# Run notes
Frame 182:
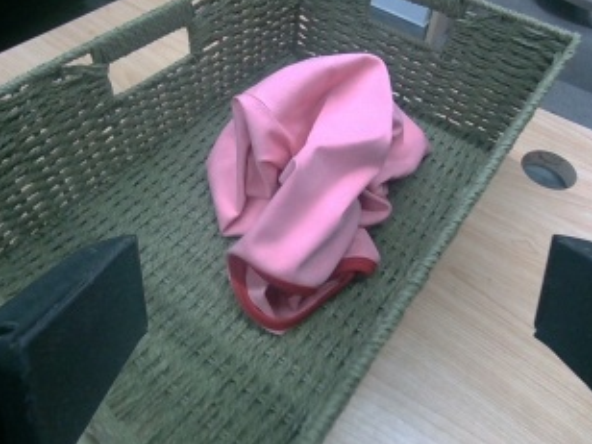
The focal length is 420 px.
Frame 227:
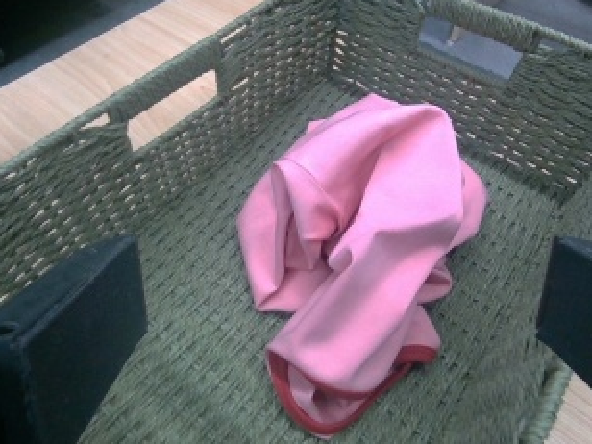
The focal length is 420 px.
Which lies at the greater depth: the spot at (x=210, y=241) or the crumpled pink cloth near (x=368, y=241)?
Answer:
The spot at (x=210, y=241).
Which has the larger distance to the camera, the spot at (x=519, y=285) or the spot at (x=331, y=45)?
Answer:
The spot at (x=331, y=45).
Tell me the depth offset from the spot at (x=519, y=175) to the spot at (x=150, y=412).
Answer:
-10.2 cm.
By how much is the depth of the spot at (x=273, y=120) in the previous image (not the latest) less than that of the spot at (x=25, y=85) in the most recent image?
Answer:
15.3 cm.
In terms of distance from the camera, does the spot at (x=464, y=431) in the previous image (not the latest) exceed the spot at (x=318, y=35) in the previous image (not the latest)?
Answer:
No.
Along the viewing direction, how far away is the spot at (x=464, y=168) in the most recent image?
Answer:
30.7 cm.
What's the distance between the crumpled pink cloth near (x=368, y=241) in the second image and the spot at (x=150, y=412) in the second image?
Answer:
16.6 cm.
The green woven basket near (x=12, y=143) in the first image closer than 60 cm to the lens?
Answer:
Yes.
